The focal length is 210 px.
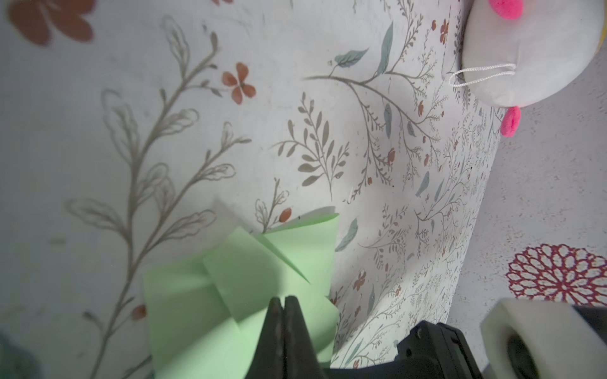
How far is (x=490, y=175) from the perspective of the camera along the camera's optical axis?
548 millimetres

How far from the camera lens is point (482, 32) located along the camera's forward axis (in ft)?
0.57

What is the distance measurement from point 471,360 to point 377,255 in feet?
0.25

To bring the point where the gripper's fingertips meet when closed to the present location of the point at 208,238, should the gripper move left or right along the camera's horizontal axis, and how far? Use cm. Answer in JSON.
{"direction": "left", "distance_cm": 2.8}

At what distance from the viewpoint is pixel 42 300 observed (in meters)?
0.05

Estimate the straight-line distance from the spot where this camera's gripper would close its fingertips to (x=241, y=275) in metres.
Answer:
0.03

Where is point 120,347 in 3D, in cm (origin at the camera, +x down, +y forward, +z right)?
(4.8, 6.7, -5.2)

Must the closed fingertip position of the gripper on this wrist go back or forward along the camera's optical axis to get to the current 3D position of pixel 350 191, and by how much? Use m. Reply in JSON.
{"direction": "forward", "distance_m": 0.038}

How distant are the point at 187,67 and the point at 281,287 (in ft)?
0.31

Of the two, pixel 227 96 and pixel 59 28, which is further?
pixel 227 96

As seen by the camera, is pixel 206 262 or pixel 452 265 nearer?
pixel 206 262

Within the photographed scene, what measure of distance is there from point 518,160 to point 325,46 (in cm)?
68.9

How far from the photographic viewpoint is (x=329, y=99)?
10.4cm

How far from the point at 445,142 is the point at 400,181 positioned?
0.364 ft

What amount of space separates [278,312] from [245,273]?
2.0cm

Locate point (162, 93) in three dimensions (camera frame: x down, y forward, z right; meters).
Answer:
(-0.025, 0.061, -0.035)

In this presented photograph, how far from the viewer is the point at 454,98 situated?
224 mm

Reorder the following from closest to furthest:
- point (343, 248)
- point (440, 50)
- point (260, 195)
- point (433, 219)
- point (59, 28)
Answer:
1. point (59, 28)
2. point (260, 195)
3. point (343, 248)
4. point (440, 50)
5. point (433, 219)

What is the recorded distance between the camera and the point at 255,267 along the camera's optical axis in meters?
0.09

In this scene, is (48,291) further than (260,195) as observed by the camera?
No

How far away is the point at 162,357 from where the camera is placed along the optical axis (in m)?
0.08

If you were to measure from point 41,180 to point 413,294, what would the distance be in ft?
1.17

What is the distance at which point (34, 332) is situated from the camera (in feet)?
0.18

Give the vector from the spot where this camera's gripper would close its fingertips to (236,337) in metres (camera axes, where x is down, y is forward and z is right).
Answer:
(0.012, 0.001, -0.021)

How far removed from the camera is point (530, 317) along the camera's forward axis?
76mm

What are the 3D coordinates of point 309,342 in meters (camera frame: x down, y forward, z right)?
(0.046, 0.067, 0.008)

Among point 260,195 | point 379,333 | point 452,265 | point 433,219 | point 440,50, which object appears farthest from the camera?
point 452,265
